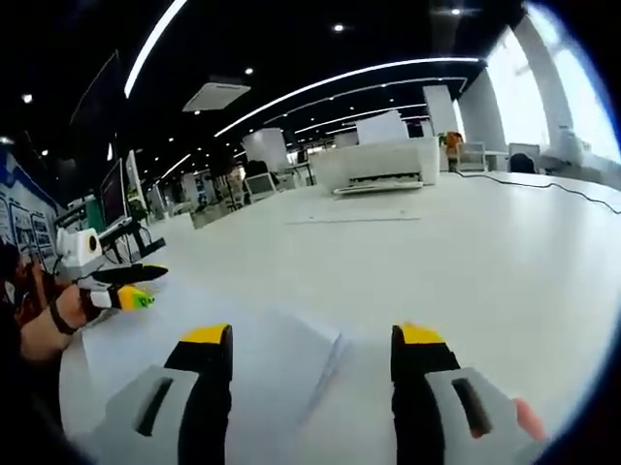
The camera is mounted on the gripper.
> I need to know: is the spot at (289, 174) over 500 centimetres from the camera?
no
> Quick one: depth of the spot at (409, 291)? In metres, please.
0.162 metres
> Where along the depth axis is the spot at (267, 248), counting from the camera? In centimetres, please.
34.5 centimetres
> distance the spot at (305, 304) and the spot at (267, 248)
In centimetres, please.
18.2 centimetres
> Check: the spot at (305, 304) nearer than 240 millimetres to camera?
yes
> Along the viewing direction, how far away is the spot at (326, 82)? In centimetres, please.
338.7 centimetres
